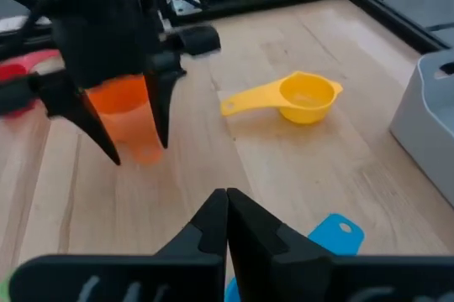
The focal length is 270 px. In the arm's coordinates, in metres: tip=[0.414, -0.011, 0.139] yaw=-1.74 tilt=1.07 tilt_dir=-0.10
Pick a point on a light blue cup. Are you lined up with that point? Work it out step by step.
Light blue cup: at (337, 234)
Where the gripper would land if it went straight down: (233, 291)
Gap right in the image ≈ 0.084 m
Gap up in the image ≈ 0.031 m
Image right, in the arm's axes = (cos(yaw), sin(yaw)) = (cos(-1.74), sin(-1.74)) = (-0.168, -0.986)
Image up, in the arm's axes = (-sin(yaw), cos(yaw)) = (0.986, -0.168)
Move = gap right × image right + gap up × image up = 0.084 × (-0.168, -0.986) + 0.031 × (0.986, -0.168) = (0.016, -0.088) m
New position = tip + move = (0.414, -0.011) + (0.016, -0.088) = (0.430, -0.099) m
Distance to move = √(0.016² + (-0.088)²) = 0.089 m
Lined up (within 0.02 m)? 0.089 ≥ 0.02, so no
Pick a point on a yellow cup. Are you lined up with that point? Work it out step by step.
Yellow cup: at (302, 95)
Where the gripper would land if it went straight down: (233, 291)
Gap right in the image ≈ 0.104 m
Gap up in the image ≈ 0.220 m
Image right, in the arm's axes = (cos(yaw), sin(yaw)) = (cos(-1.74), sin(-1.74)) = (-0.168, -0.986)
Image up, in the arm's axes = (-sin(yaw), cos(yaw)) = (0.986, -0.168)
Move = gap right × image right + gap up × image up = 0.104 × (-0.168, -0.986) + 0.220 × (0.986, -0.168) = (0.199, -0.140) m
New position = tip + move = (0.414, -0.011) + (0.199, -0.140) = (0.613, -0.151) m
Distance to move = √(0.199² + (-0.140)²) = 0.243 m
Lined up (within 0.02 m)? 0.243 ≥ 0.02, so no
